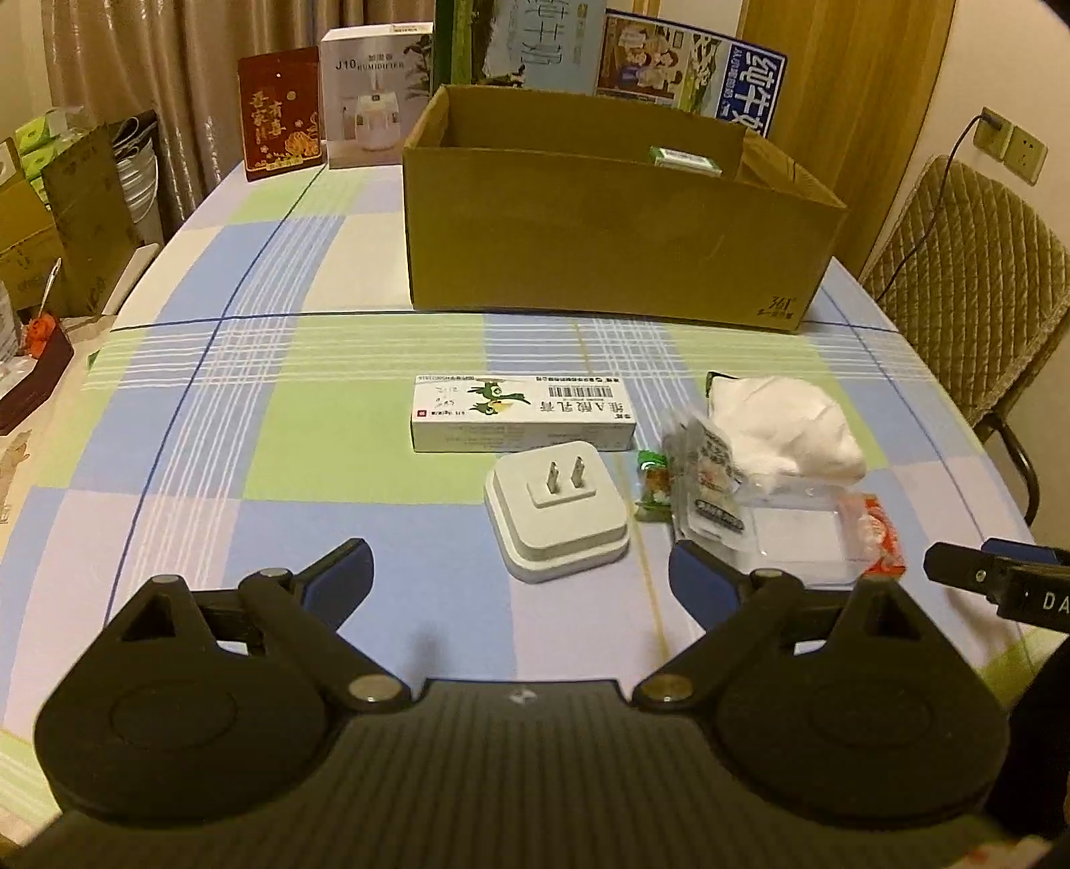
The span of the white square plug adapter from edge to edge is 63 mm.
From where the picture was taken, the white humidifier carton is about 483 mm away.
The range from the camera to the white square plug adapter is 225 mm.
